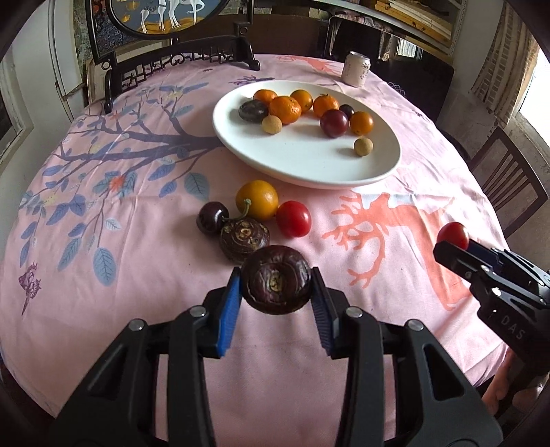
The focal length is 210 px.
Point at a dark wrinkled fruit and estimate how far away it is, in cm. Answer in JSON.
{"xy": [275, 275], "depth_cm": 10.9}
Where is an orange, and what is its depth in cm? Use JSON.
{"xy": [285, 107], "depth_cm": 24.8}
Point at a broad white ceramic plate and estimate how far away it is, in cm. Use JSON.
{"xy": [300, 155], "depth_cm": 24.1}
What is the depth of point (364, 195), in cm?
22.2
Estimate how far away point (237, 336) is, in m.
0.14
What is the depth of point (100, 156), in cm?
23.1
